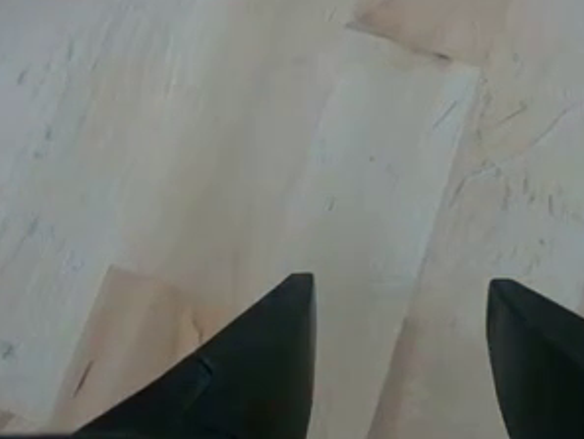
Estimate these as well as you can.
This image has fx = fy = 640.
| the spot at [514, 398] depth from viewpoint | 9.3 cm. |
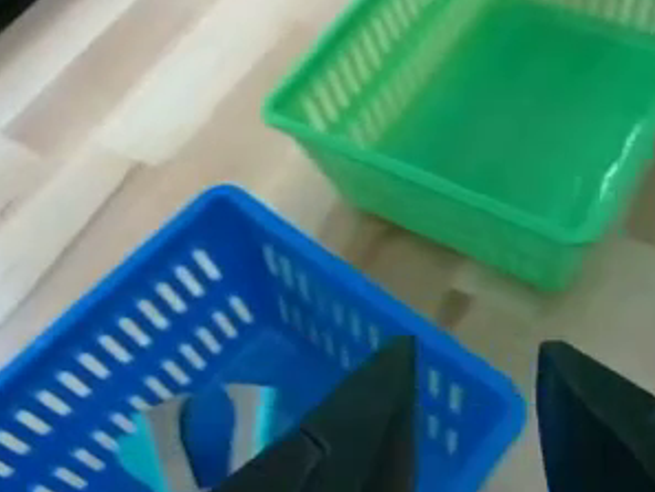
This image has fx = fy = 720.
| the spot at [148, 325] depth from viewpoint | 21.5 cm. |
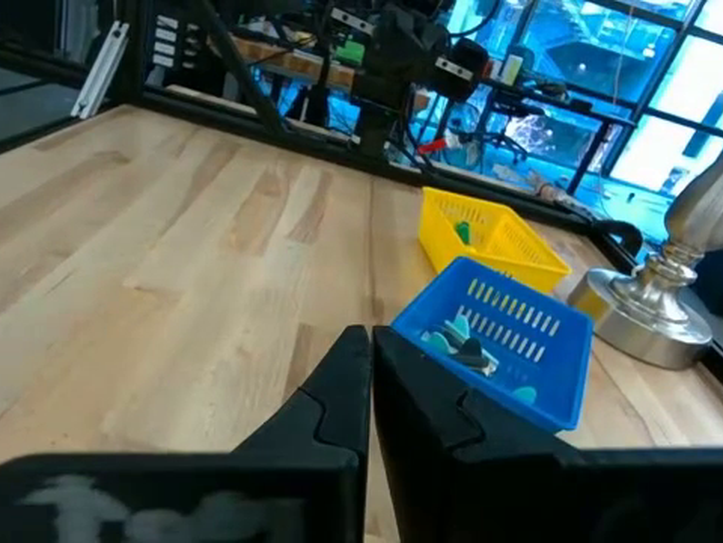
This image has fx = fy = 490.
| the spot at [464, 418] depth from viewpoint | 6.7 cm. |
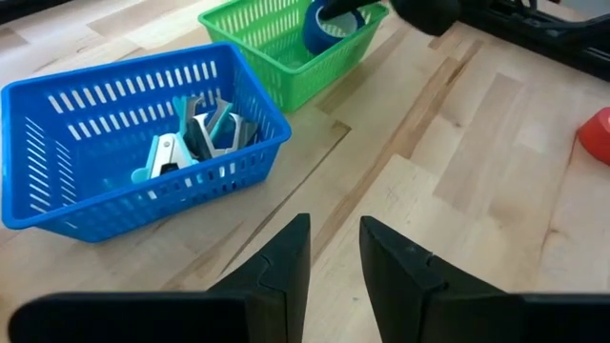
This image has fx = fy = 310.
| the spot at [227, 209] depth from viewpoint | 22.3 cm. |
